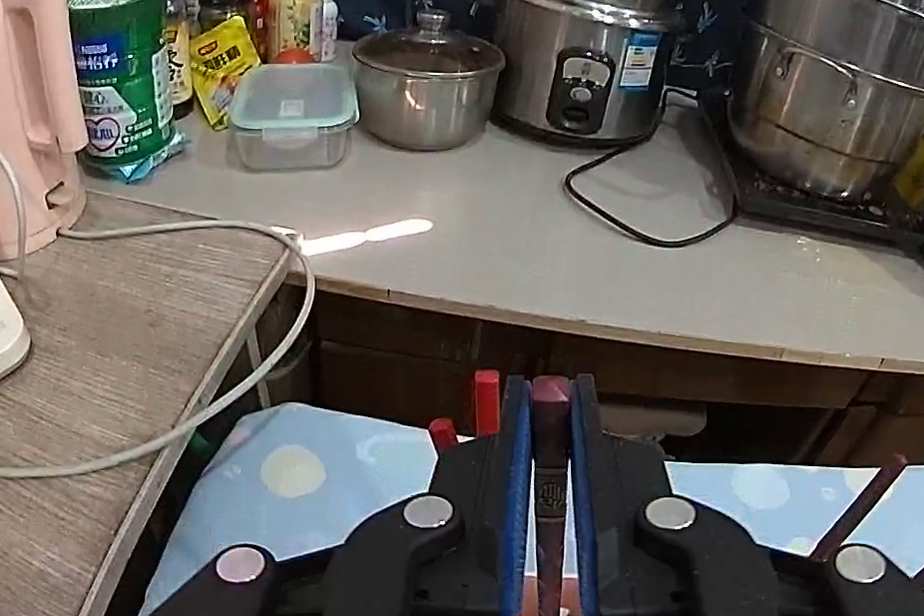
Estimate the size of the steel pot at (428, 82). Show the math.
True size ≈ 17.1 cm
Edges: (356, 80), (498, 80)
Size in pixels = 498 − 356 = 142 px
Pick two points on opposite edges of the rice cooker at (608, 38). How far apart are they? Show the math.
True size ≈ 22.8 cm
Edges: (495, 29), (673, 44)
Size in pixels = √((673 − 495)² + (44 − 29)²) = 179 px
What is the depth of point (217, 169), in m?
0.621
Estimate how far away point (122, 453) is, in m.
0.285
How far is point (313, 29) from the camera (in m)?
0.813
